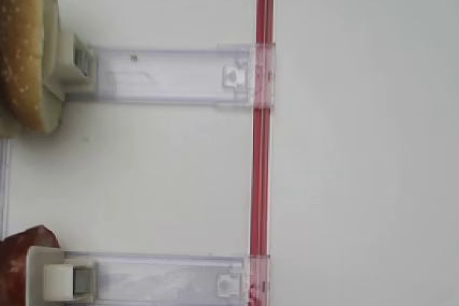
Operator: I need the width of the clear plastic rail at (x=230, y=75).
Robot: A gripper closing on the clear plastic rail at (x=230, y=75) needs an opening of about 0.033 m.
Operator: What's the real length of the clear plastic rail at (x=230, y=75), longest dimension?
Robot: Taking its longest dimension, the clear plastic rail at (x=230, y=75) measures about 0.114 m.
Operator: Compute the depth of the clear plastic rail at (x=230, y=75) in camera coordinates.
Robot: The camera sees the clear plastic rail at (x=230, y=75) at a depth of 0.327 m.
